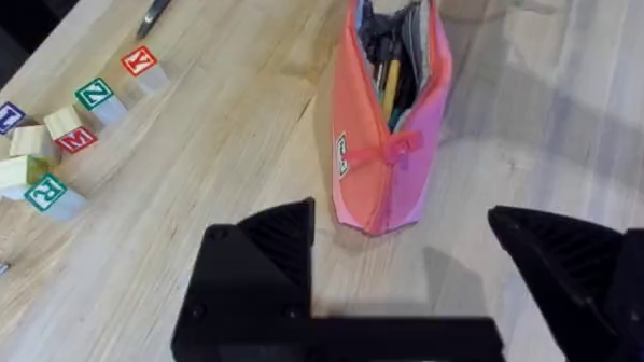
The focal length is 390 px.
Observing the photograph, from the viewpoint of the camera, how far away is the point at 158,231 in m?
0.359

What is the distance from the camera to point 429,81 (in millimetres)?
334

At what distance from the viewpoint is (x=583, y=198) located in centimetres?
36.7

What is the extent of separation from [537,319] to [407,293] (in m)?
0.107

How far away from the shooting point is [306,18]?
1.486 feet

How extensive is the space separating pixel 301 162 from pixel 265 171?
0.036 meters

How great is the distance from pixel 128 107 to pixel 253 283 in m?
0.367

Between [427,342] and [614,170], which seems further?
[614,170]

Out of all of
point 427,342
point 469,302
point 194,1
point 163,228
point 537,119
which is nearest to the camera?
point 427,342

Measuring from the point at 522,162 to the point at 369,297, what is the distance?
0.198 m

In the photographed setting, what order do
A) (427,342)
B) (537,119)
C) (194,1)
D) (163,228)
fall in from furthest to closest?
(194,1) > (537,119) > (163,228) > (427,342)

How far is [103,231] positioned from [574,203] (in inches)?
17.15

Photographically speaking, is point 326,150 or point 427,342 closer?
point 427,342

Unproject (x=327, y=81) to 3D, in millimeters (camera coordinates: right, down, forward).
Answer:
(6, -106, 420)

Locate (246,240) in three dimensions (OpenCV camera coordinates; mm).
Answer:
(-26, 20, 132)

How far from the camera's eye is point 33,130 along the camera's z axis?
368 millimetres

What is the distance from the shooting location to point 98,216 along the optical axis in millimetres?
366

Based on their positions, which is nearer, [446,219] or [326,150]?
[446,219]

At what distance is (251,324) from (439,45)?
0.314 metres

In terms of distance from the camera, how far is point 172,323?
32.9 cm

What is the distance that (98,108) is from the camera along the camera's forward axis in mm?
381

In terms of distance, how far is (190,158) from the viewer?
1.271 ft

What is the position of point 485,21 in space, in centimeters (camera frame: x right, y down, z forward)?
(18.5, -18.1, 44.9)
